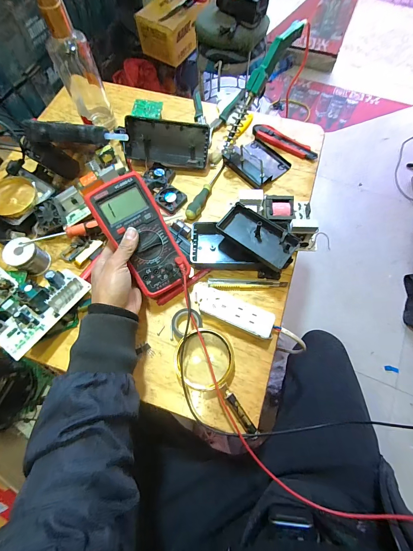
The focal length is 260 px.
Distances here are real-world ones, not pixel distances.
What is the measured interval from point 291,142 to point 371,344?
0.765 meters

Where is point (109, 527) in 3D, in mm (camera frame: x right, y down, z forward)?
(-89, 233, 243)

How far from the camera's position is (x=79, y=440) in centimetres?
26.8

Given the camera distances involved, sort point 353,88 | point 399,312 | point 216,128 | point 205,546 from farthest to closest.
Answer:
point 353,88 → point 399,312 → point 216,128 → point 205,546

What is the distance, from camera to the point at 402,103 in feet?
4.417

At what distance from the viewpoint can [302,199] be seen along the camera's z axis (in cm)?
52.6

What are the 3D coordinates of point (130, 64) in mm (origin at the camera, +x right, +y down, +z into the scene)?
(-368, -1025, 1275)

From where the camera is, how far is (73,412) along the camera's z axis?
27.1 centimetres

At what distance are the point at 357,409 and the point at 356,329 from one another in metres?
0.487

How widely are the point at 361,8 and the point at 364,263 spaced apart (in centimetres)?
214.5

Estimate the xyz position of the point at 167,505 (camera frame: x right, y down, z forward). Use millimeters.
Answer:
(-66, 388, 444)

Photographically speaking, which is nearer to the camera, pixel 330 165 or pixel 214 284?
pixel 214 284

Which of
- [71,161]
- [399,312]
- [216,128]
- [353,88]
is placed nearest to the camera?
[71,161]

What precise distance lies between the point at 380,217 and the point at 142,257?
111.9cm

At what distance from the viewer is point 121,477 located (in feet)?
0.898

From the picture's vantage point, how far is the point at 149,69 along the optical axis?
1339 mm

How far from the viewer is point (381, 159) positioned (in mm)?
1280

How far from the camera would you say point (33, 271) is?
47.2cm

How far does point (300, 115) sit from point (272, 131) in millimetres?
989

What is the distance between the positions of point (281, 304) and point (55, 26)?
0.586 meters

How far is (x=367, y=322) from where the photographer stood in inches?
37.87

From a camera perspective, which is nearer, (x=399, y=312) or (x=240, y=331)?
(x=240, y=331)

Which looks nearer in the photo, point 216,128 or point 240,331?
point 240,331
